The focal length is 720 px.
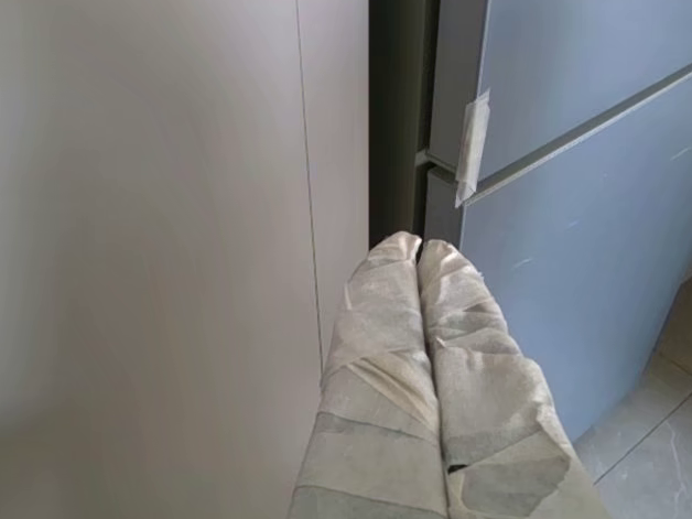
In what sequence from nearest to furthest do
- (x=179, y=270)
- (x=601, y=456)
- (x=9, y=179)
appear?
(x=9, y=179) < (x=179, y=270) < (x=601, y=456)

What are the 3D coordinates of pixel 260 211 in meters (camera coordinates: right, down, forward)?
(-0.072, -0.040, 0.592)

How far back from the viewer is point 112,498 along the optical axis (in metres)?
0.664

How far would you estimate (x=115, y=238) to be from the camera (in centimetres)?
51.0

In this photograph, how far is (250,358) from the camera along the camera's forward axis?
0.691 m

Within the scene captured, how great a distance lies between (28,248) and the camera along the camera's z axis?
47.0 cm

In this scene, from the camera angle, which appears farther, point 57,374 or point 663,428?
point 663,428

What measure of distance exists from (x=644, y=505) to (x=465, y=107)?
3.185 ft

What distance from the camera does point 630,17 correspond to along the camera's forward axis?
64.6 cm

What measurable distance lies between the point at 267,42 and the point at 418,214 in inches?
9.96

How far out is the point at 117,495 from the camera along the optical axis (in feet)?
2.189

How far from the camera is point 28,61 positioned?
40.7 centimetres

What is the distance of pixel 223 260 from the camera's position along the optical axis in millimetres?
595

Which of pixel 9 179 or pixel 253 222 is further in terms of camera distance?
pixel 253 222

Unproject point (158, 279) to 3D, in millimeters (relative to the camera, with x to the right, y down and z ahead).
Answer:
(-147, 15, 558)

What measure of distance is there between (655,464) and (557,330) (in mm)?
554

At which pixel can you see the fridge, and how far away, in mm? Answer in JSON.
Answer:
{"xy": [616, 174], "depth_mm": 796}

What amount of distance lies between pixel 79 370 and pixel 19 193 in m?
0.167
